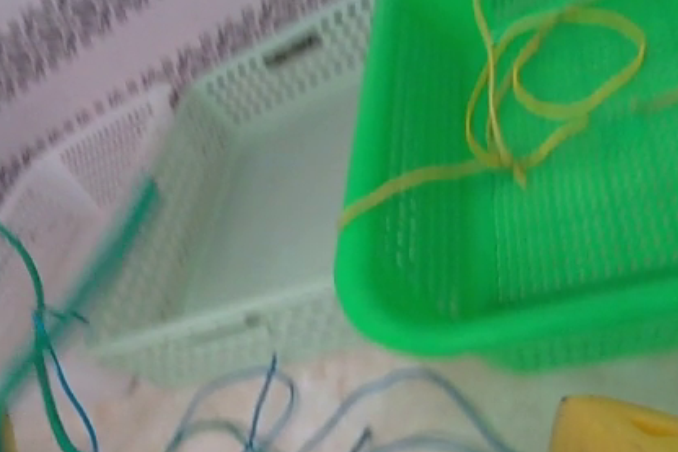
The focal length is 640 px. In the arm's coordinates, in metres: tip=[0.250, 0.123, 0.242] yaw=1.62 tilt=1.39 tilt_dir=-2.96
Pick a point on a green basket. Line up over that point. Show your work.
Green basket: pixel (649, 237)
Spot straight below the gripper: below the picture
Offset right in the picture ≈ 0.071 m
Offset up in the picture ≈ 0.194 m
Picture right, in the arm's axes = (cos(yaw), sin(yaw)) = (cos(1.62), sin(1.62)) = (-0.049, 0.999)
Picture up, in the arm's axes = (-sin(yaw), cos(yaw)) = (-0.999, -0.049)
Move = offset right × picture right + offset up × picture up = 0.071 × (-0.049, 0.999) + 0.194 × (-0.999, -0.049) = (-0.197, 0.061) m
Goal = tip + move = (0.250, 0.123) + (-0.197, 0.061) = (0.053, 0.184) m
Length of the move = √((-0.197)² + 0.061²) = 0.206 m
Lined up before moving (within 0.02 m)? 0.206 ≥ 0.02, so no
